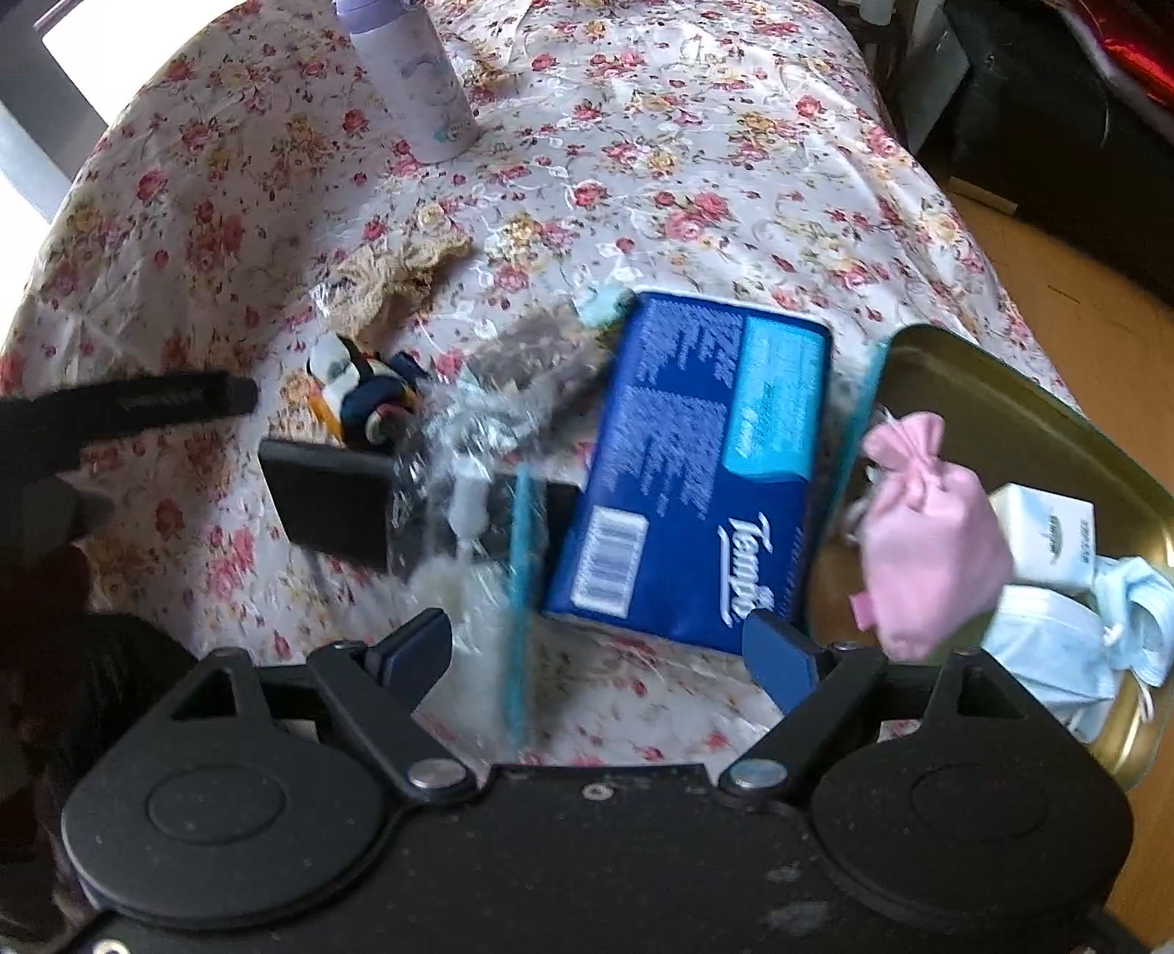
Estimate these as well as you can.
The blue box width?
Best guess: 88 millimeters.

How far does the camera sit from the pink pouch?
208 millimeters from the camera.

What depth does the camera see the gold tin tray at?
It's about 266 millimeters away.

